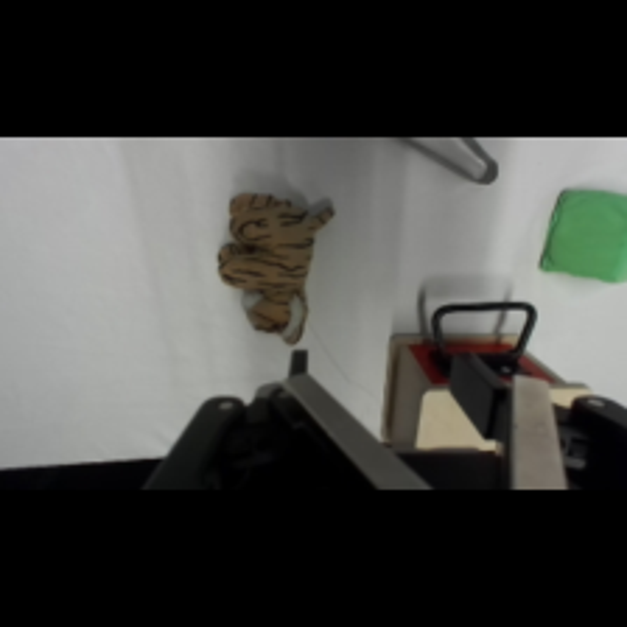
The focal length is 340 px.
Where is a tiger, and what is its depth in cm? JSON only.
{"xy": [270, 258], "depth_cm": 28.5}
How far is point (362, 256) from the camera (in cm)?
34.7
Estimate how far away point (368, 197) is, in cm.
32.5
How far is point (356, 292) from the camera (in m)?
0.362
